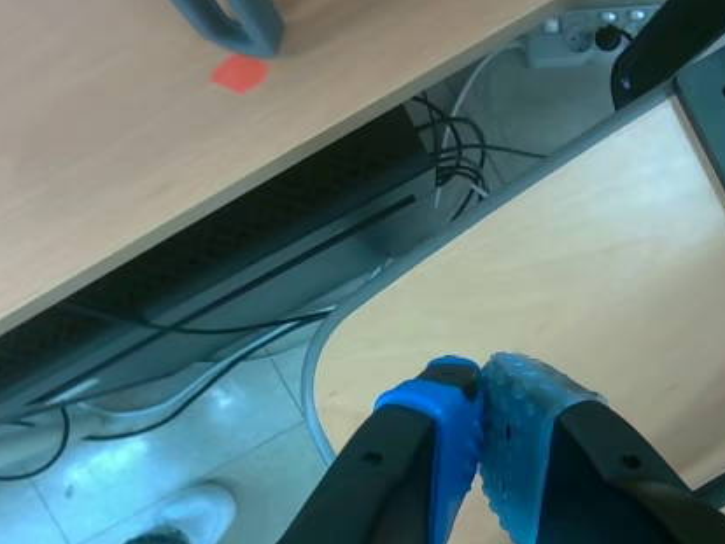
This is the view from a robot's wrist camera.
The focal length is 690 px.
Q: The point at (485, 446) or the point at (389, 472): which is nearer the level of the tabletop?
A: point at (485, 446)
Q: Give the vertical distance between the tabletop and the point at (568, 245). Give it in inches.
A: 0.0
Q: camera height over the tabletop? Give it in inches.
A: 13.9
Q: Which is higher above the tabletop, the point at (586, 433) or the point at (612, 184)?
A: point at (586, 433)
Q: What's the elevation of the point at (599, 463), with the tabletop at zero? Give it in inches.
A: 10.2
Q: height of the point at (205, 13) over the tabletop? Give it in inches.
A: 1.7
